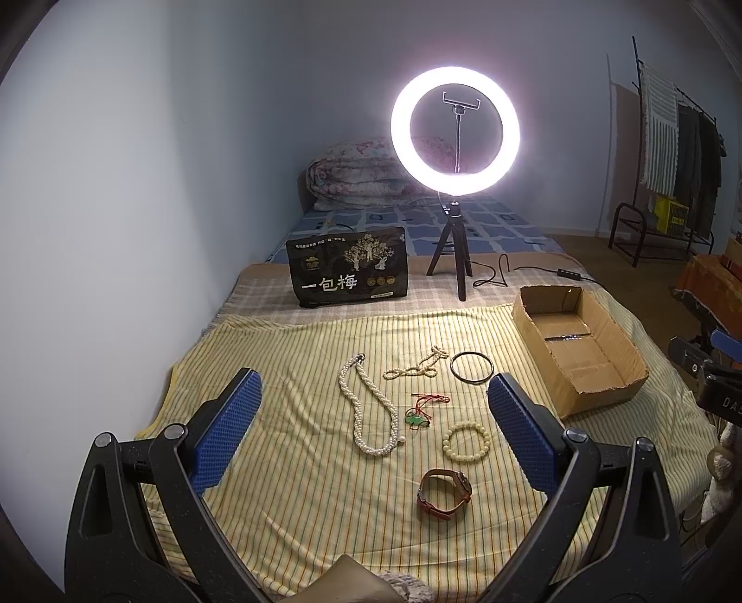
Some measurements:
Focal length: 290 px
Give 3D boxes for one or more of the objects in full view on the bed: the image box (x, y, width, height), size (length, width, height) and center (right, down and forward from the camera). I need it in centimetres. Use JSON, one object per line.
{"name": "brown leather watch", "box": [417, 469, 56, 51], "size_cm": [5.7, 5.6, 2.2], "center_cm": [8.0, 21.1, 25.3]}

